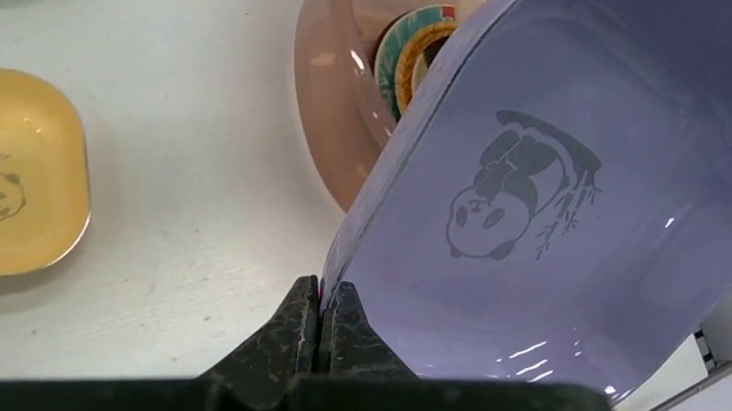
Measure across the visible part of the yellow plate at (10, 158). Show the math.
Real size ≈ 13.9 cm
Edge pixels: (10, 70), (10, 275)
Size in the image = 275 − 70 = 205 px
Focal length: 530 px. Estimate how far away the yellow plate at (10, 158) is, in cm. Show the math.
Distance = focal length × real size / size in the image = 530 × 13.9 / 205 = 35.9 cm
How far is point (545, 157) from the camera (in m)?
0.166
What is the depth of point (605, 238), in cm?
18.9
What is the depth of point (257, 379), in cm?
7.9
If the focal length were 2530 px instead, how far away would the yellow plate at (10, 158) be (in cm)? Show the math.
Distance = focal length × real size / size in the image = 2530 × 13.9 / 205 = 171.5 cm
